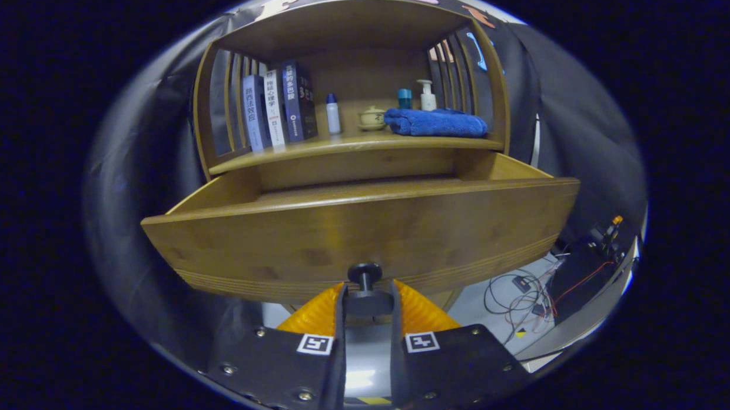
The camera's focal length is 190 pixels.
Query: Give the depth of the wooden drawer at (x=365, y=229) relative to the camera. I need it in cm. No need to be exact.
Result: 12 cm.
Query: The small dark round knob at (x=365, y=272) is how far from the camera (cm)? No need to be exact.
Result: 13 cm.
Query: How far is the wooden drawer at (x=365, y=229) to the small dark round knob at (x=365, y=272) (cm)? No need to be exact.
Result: 4 cm.
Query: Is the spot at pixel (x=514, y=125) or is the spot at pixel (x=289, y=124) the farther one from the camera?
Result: The spot at pixel (x=514, y=125).
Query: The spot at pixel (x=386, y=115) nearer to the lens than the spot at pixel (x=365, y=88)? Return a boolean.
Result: True
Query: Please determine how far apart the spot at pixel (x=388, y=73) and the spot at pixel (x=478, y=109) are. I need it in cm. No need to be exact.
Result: 35 cm.
